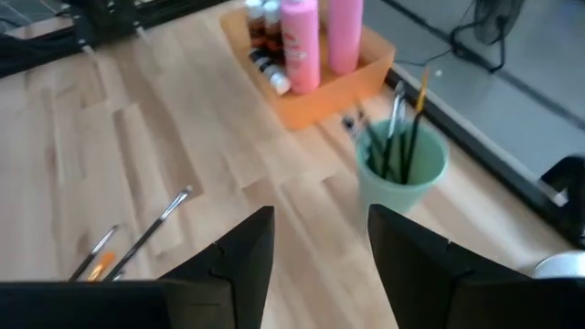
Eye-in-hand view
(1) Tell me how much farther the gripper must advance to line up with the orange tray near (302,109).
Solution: Still 302 mm.
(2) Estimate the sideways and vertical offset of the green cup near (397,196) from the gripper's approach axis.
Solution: The gripper should go 77 mm to the right and 63 mm down.
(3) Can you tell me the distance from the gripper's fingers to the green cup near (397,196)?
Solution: Close to 172 mm.
